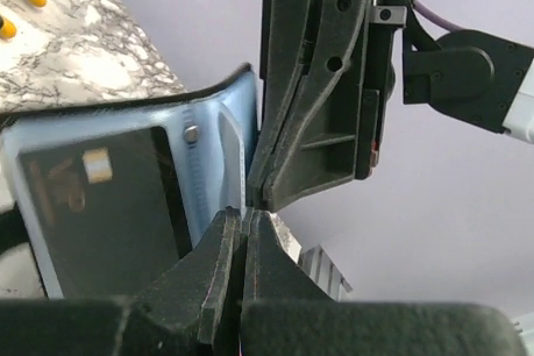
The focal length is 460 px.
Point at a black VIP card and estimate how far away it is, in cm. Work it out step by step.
Pixel: (105, 192)
Edges: (43, 231), (180, 201)
Size in the image = sqrt((180 - 43)^2 + (231 - 201)^2) = 140 px
Physical size: about 5.2 cm
Depth = focal length * physical size / size in the image = 460 * 5.2 / 140 = 17.1 cm
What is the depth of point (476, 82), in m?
0.29
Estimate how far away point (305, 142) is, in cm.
22.0
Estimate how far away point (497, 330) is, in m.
0.03
